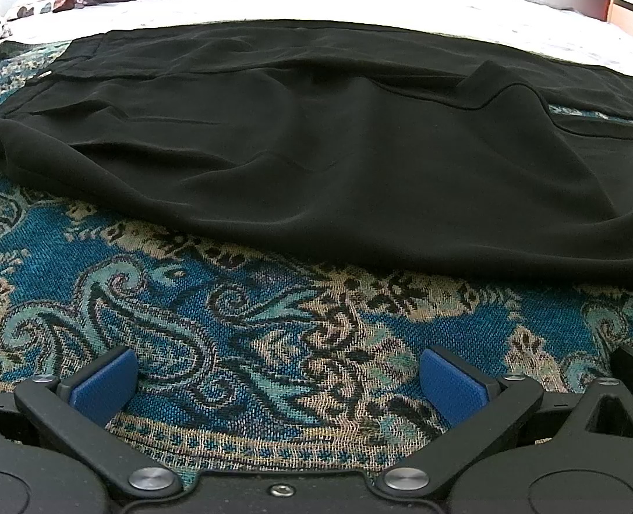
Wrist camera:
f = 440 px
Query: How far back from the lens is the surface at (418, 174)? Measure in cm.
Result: 24 cm, roughly.
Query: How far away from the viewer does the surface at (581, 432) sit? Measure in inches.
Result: 3 in or so.
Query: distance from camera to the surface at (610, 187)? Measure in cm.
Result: 25 cm or so.
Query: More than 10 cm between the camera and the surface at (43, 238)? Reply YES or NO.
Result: YES
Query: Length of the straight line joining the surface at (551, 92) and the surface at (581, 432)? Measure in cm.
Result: That's roughly 44 cm.
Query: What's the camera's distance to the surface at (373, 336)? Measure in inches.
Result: The depth is 6 in.
